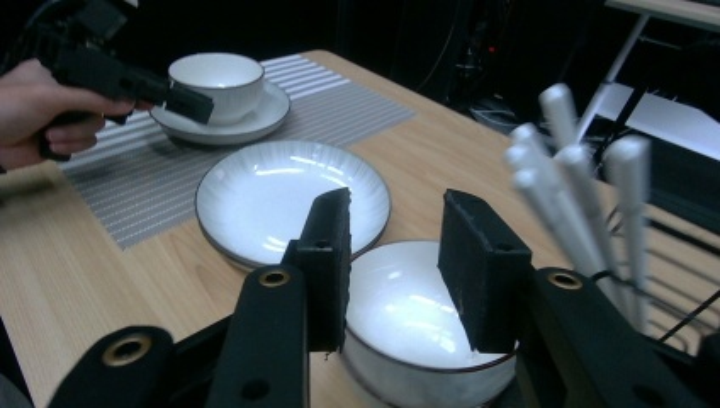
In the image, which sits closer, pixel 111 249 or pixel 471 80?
pixel 111 249

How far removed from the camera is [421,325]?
0.238 metres

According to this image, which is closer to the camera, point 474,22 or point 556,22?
point 556,22

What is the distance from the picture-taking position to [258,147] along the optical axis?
397mm

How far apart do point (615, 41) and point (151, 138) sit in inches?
70.61

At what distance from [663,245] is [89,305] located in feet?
1.871

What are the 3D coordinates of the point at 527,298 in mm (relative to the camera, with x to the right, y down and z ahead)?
(32, 18, 71)

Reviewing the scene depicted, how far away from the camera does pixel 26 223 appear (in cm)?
33.5

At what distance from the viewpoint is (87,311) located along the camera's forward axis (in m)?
0.277

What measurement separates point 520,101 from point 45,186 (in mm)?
1897

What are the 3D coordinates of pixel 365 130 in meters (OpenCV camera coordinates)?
(0.009, -0.106, 0.537)

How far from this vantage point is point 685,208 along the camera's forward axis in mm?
819

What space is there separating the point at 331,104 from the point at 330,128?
7.8cm

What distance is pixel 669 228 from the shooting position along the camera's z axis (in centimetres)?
44.1

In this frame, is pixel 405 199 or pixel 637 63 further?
pixel 637 63

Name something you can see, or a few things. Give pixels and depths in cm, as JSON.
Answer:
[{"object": "small bowl", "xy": [408, 327], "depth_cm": 23.8}]

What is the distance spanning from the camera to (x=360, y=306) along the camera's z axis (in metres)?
0.235

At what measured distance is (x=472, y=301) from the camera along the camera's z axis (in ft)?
0.269
